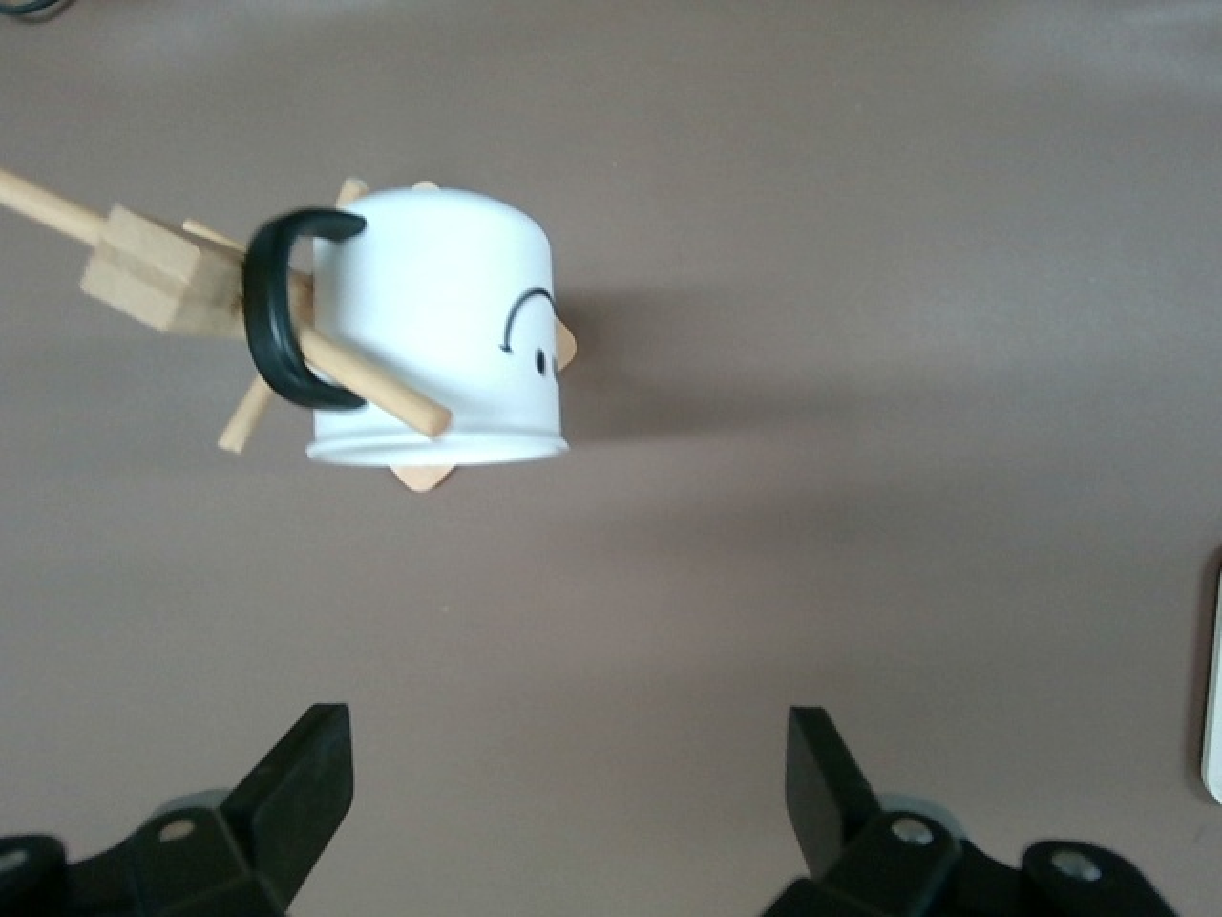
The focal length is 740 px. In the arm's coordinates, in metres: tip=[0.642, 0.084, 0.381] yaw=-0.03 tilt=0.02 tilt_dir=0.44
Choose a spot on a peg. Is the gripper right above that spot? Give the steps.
Peg: at (373, 388)
Where the gripper would land: (593, 510)
Error right in the picture ≈ -0.057 m
Error up in the picture ≈ 0.081 m
Picture right, in the arm's axes = (cos(yaw), sin(yaw)) = (cos(-0.03), sin(-0.03)) = (1.000, -0.030)
Picture up, in the arm's axes = (-sin(yaw), cos(yaw)) = (0.030, 1.000)
Move = error right · picture right + error up · picture up = -0.057 · (1.000, -0.030) + 0.081 · (0.030, 1.000) = (-0.055, 0.083) m
New position = tip + move = (0.642, 0.084) + (-0.055, 0.083) = (0.587, 0.167) m
Length of the move = √((-0.055)² + 0.083²) = 0.100 m
Lined up (within 0.02 m)? 0.100 ≥ 0.02, so no
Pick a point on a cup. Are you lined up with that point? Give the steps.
Cup: at (449, 323)
Where the gripper would land: (593, 510)
Error right in the picture ≈ -0.043 m
Error up in the picture ≈ 0.105 m
Picture right, in the arm's axes = (cos(yaw), sin(yaw)) = (cos(-0.03), sin(-0.03)) = (1.000, -0.030)
Picture up, in the arm's axes = (-sin(yaw), cos(yaw)) = (0.030, 1.000)
Move = error right · picture right + error up · picture up = -0.043 · (1.000, -0.030) + 0.105 · (0.030, 1.000) = (-0.040, 0.106) m
New position = tip + move = (0.642, 0.084) + (-0.040, 0.106) = (0.602, 0.190) m
Length of the move = √((-0.040)² + 0.106²) = 0.113 m
Lined up (within 0.02 m)? 0.113 ≥ 0.02, so no
